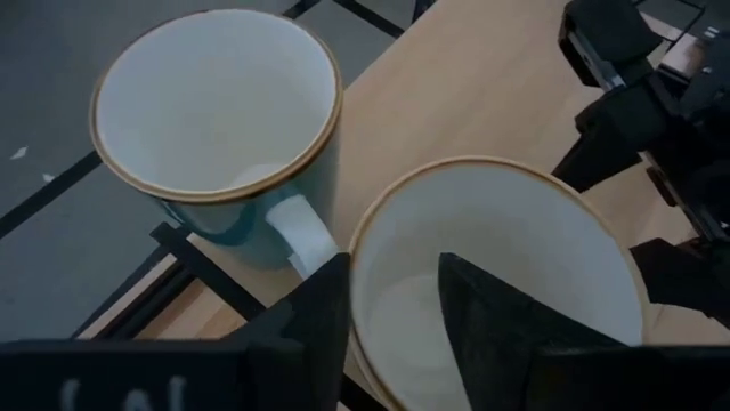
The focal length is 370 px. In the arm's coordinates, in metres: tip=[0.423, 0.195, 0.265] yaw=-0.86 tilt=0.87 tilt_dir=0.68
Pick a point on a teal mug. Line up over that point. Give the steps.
Teal mug: at (217, 114)
Spot straight below the gripper: (379, 343)
Offset right in the picture ≈ -0.066 m
Offset up in the picture ≈ 0.061 m
Picture right, in the arm's axes = (cos(yaw), sin(yaw)) = (cos(-0.86), sin(-0.86)) = (0.652, -0.758)
Picture up, in the arm's axes = (-sin(yaw), cos(yaw)) = (0.758, 0.652)
Move = offset right · picture right + offset up · picture up = -0.066 · (0.652, -0.758) + 0.061 · (0.758, 0.652) = (0.003, 0.090) m
Goal = tip + move = (0.423, 0.195) + (0.003, 0.090) = (0.426, 0.285) m
Length of the move = √(0.003² + 0.090²) = 0.090 m
Already lined up (within 0.02 m)? 0.090 ≥ 0.02, so no
